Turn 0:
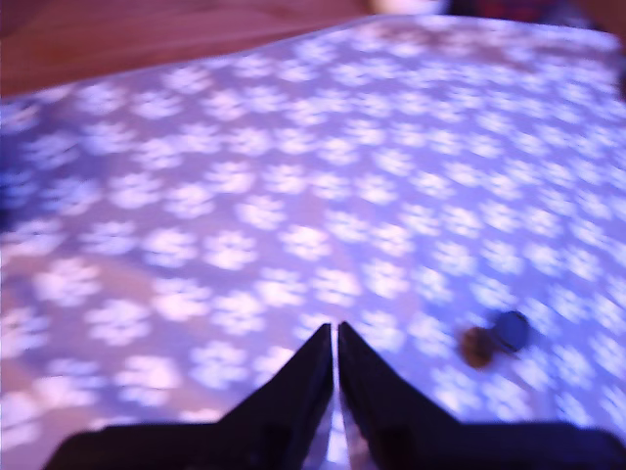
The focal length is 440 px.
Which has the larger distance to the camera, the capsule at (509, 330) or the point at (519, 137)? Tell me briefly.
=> Probably the point at (519, 137).
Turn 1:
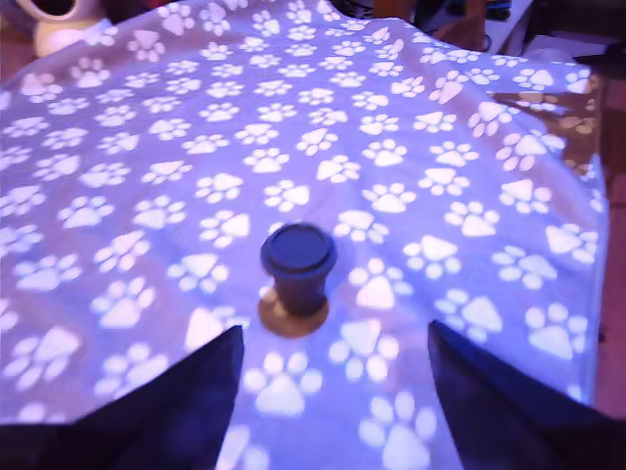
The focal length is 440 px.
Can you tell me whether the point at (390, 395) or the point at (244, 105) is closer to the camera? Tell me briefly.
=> Looks like the point at (390, 395).
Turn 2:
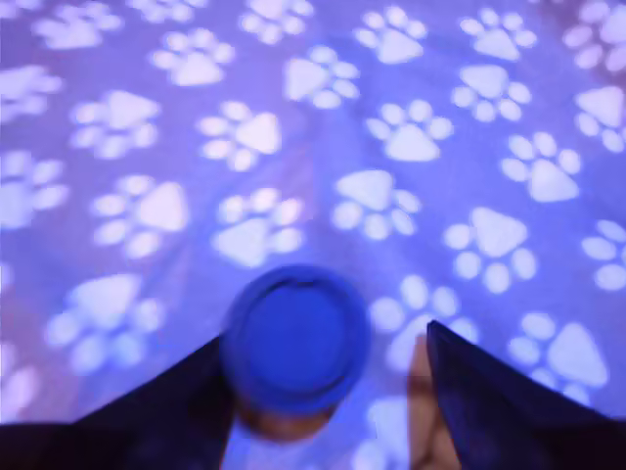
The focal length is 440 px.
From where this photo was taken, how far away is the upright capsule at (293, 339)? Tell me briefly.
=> Roughly 10.5 cm.
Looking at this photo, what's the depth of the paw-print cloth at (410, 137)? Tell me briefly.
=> Somewhere near 17.8 cm.
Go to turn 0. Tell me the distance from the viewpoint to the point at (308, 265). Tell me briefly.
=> Estimated at 34.8 cm.
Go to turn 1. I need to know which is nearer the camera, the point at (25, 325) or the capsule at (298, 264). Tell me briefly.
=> The capsule at (298, 264), I think.
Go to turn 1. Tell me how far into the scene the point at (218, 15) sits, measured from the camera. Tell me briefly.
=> Roughly 48.0 cm from the viewpoint.
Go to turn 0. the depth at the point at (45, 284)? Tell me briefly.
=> It's 29.3 cm away.
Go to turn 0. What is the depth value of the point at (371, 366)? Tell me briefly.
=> Roughly 9.8 cm.
